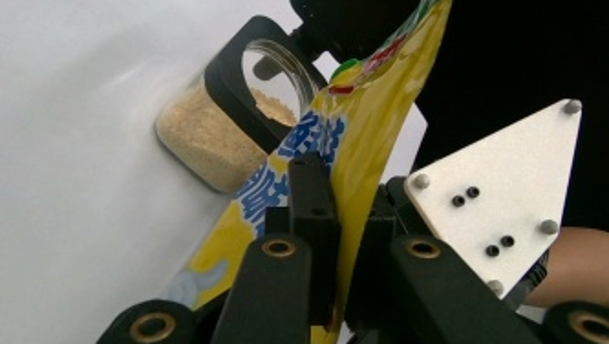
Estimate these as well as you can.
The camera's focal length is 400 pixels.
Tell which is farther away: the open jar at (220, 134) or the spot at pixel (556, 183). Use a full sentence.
Between the open jar at (220, 134) and the spot at pixel (556, 183), the more distant from the lens is the open jar at (220, 134).
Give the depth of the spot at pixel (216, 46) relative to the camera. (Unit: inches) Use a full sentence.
The spot at pixel (216, 46) has a depth from the camera of 12.6 in.
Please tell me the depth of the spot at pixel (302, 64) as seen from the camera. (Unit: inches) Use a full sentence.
The camera sees the spot at pixel (302, 64) at a depth of 10.0 in.
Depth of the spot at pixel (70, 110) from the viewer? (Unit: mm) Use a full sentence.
Relative to the camera, the spot at pixel (70, 110) sits at a depth of 223 mm.
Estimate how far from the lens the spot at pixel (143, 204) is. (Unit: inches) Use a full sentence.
The estimated depth of the spot at pixel (143, 204) from the camera is 9.3 in.
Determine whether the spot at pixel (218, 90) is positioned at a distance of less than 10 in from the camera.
Yes
